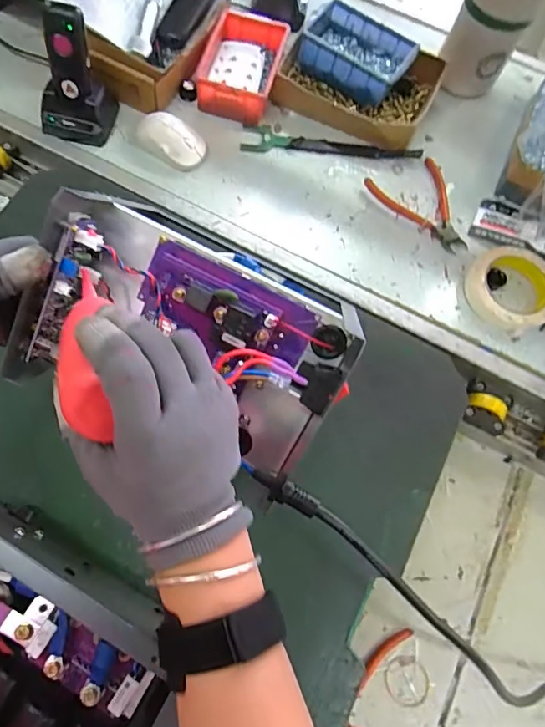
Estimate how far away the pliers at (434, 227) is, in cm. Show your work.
Edge pixels: (424, 158), (454, 248)
Real span parallel to the image plane ≈ 12.4 cm
Span in the image = √((454 − 424)² + (248 − 158)²) = 95 px
Focal length ≈ 480 px
Depth = focal length × real span / span in the image = 480 × 12.4 / 95 = 62.7 cm
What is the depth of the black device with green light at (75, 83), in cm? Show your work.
Edge pixels: (77, 8), (75, 143)
Real span parallel to the image plane ≈ 16.7 cm
Span in the image = √((77 − 75)² + (143 − 8)²) = 135 px
Depth = focal length × real span / span in the image = 480 × 16.7 / 135 = 59.4 cm
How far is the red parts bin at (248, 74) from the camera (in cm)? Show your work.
Edge pixels: (256, 14), (221, 117)
Real span parallel to the image plane ≈ 15.3 cm
Span in the image = √((256 − 221)² + (117 − 14)²) = 109 px
Depth = focal length × real span / span in the image = 480 × 15.3 / 109 = 67.4 cm
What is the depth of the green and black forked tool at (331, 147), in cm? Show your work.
Edge pixels: (243, 141), (423, 153)
Real span parallel to the image plane ≈ 24.8 cm
Span in the image = √((423 − 243)² + (153 − 141)²) = 180 px
Depth = focal length × real span / span in the image = 480 × 24.8 / 180 = 66.1 cm
